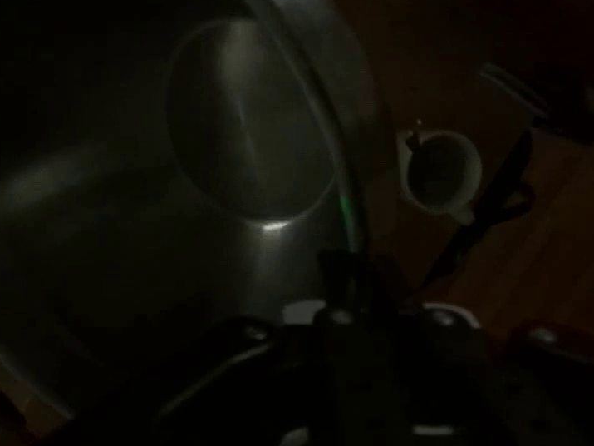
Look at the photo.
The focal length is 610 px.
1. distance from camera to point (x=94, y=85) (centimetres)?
Maybe 23.3cm.
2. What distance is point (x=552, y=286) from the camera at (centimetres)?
Roughly 192.4cm.
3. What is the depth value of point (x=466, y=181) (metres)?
Estimated at 0.634m.
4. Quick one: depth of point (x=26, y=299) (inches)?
9.1in from the camera.
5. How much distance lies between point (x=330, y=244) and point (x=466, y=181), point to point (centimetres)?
It's about 43.0cm.
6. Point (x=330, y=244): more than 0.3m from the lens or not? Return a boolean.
false
